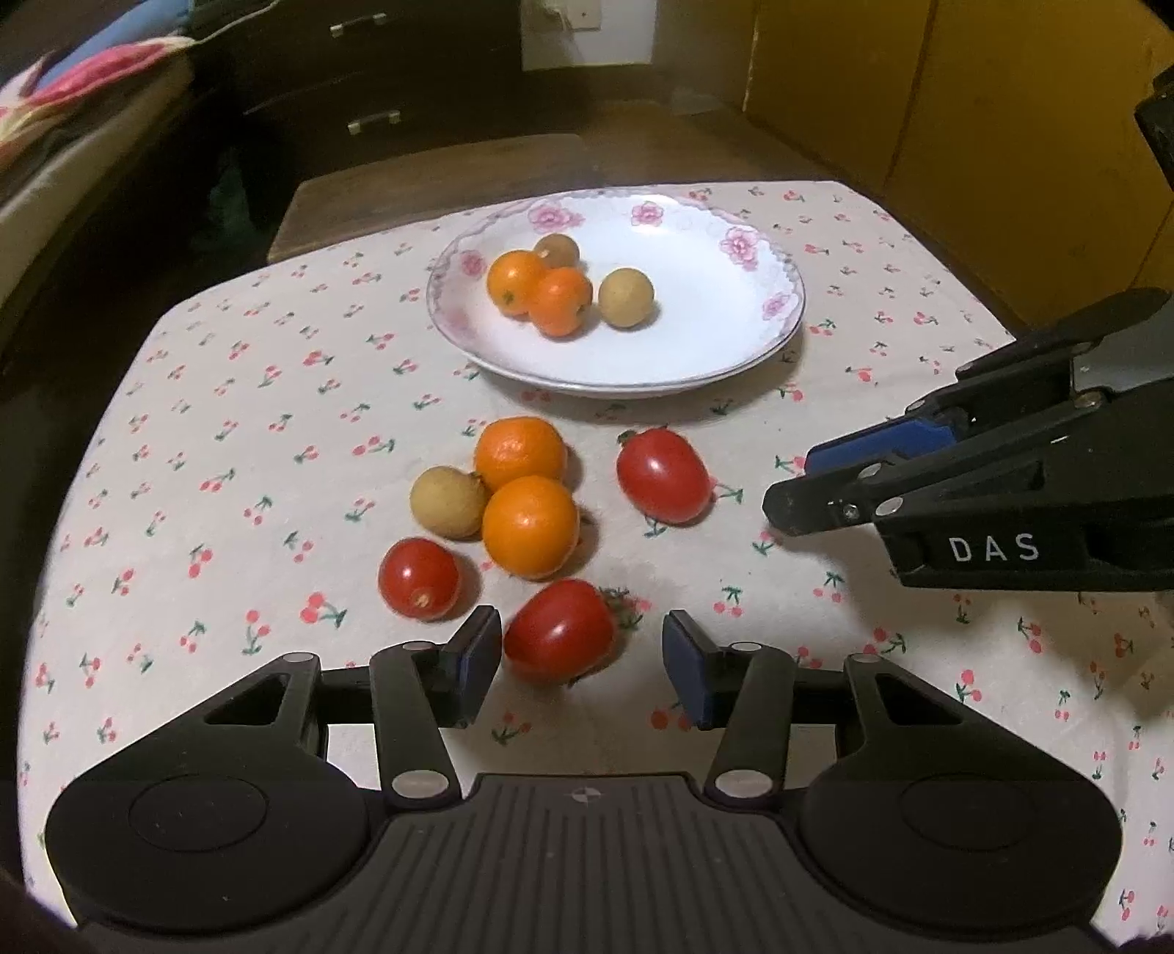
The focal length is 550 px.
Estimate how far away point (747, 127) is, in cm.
92.9
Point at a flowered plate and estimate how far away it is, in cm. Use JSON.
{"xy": [727, 286], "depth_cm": 27.9}
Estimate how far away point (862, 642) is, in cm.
17.8
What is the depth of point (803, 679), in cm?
9.3
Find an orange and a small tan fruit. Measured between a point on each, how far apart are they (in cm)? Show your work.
Orange: at (532, 518), depth ≈ 17.4 cm
Small tan fruit: at (625, 293), depth ≈ 24.9 cm
Gap across the image ≈ 11.0 cm
Depth gap = 24.9 − 17.4 = 7.5 cm
Total distance = √(gap across the image² + depth gap²) = √(11.0² + 7.5²) = 13.3 cm
